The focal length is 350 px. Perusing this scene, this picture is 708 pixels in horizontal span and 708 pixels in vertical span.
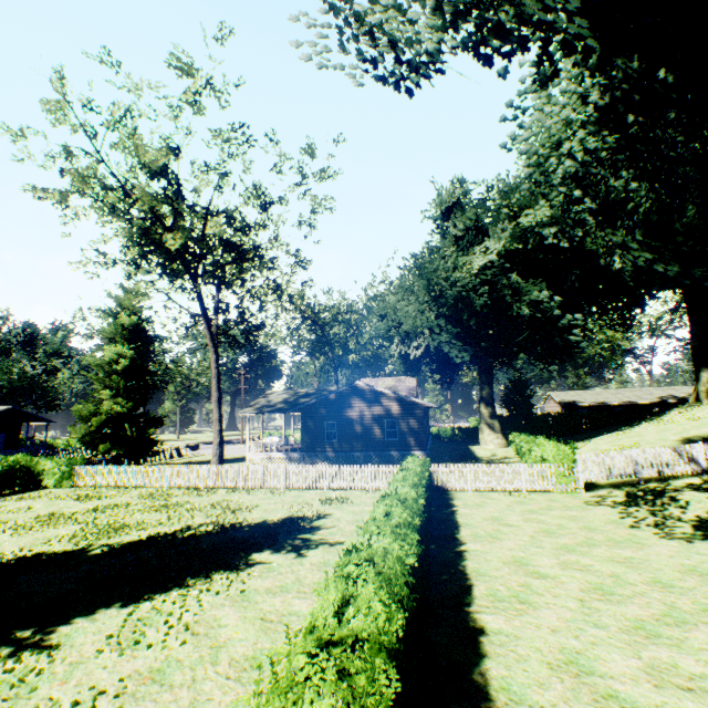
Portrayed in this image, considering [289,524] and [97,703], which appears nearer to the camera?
[97,703]

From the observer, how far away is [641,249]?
2639 centimetres

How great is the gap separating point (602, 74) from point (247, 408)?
99.8ft

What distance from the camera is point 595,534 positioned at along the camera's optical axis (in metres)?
11.3

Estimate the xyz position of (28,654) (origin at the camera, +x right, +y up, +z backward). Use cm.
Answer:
(-578, -533, -628)

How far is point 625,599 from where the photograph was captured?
7.48m

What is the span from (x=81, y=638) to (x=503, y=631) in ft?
26.2

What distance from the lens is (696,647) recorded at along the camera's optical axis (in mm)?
5914

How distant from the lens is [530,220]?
82.7 feet

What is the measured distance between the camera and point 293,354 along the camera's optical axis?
58.7 metres

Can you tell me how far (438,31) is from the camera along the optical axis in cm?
902

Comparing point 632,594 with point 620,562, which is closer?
point 632,594

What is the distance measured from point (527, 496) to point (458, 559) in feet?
28.2

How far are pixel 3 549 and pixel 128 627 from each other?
8.74 metres

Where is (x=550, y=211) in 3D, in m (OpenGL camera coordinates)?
(13.95, 10.10, -25.14)

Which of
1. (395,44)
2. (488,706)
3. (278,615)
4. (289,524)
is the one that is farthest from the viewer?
(289,524)

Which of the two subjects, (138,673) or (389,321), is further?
(389,321)

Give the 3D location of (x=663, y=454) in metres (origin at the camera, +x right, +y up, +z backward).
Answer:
(13.99, -4.53, -16.02)

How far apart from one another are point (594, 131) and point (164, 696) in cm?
1662

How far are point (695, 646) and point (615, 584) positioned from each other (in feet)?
7.18

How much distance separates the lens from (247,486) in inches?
795

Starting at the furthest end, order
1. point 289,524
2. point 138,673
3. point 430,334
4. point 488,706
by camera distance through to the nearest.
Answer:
1. point 430,334
2. point 289,524
3. point 138,673
4. point 488,706

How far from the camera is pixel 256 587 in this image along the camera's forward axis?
8531mm
